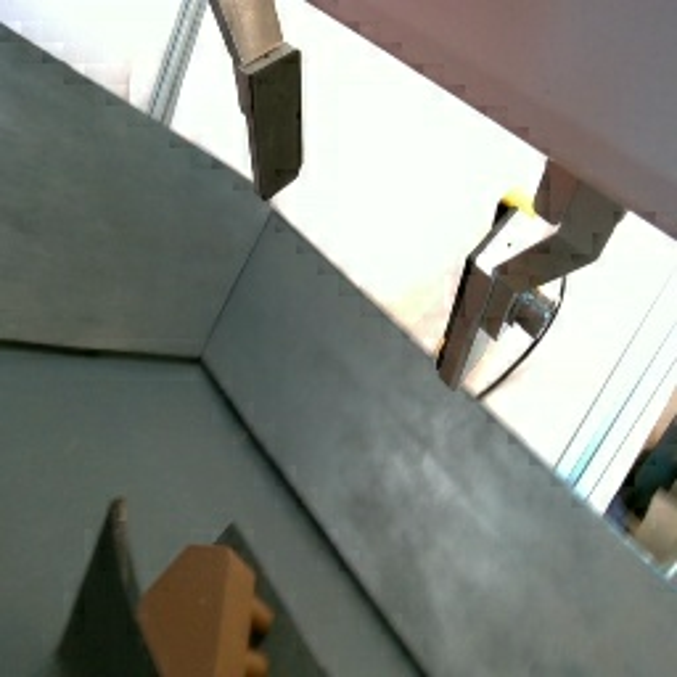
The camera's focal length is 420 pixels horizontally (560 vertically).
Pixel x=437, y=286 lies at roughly 592 mm from the camera.
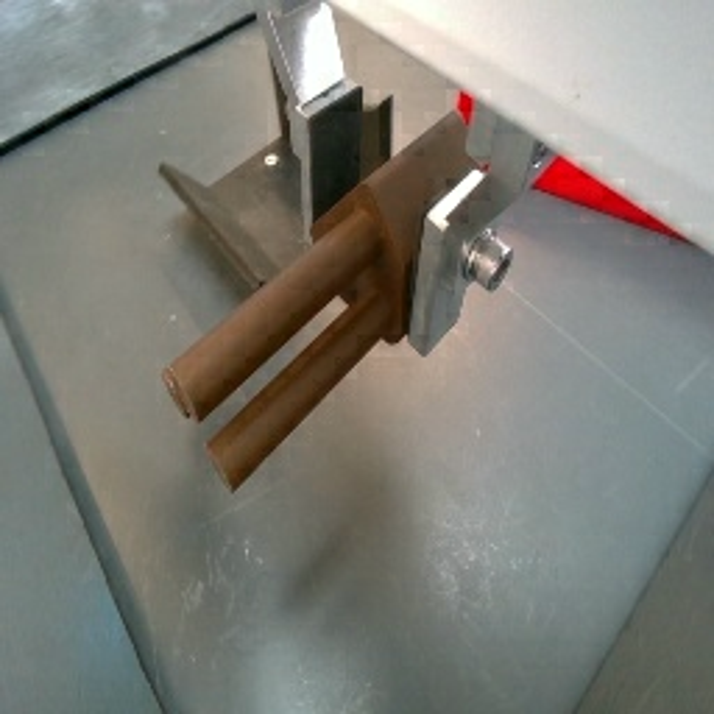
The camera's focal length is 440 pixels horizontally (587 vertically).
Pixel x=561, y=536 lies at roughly 205 mm from the camera.
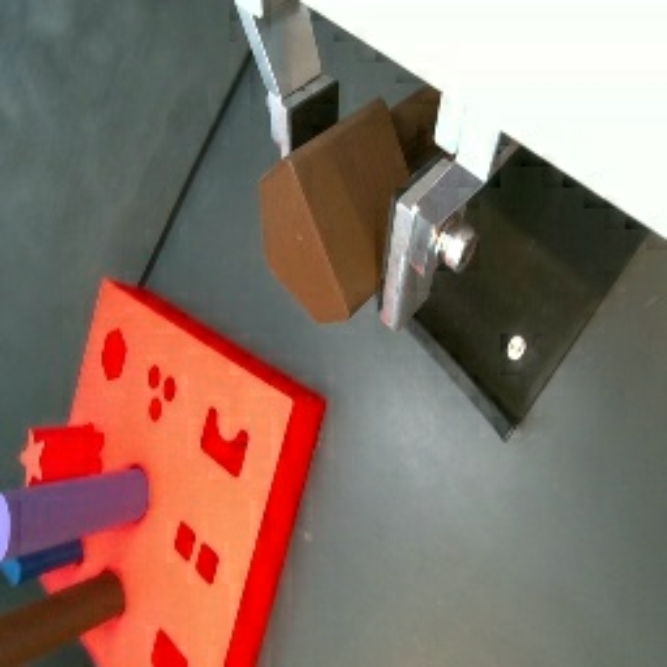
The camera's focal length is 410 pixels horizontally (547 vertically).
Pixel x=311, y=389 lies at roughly 326 mm from the camera.
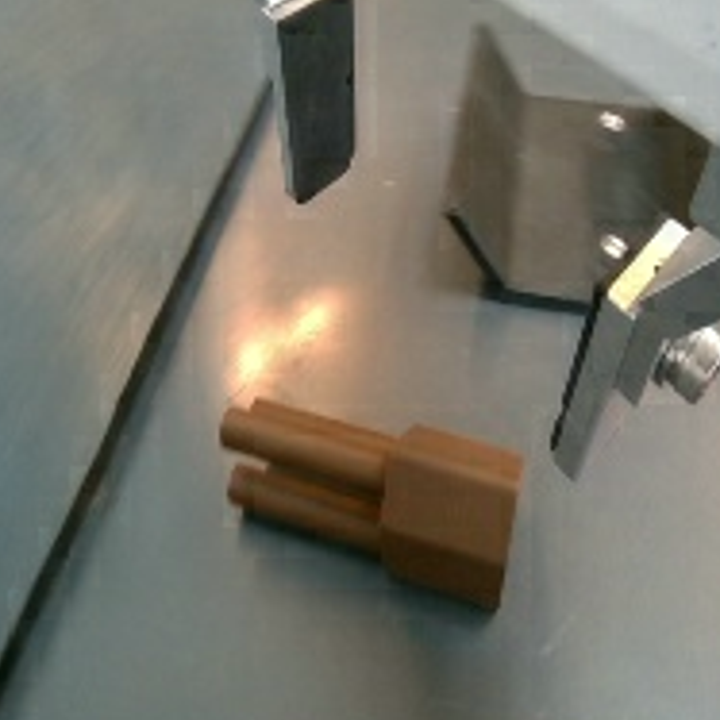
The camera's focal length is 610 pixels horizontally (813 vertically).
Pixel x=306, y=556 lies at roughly 215 mm from the camera.
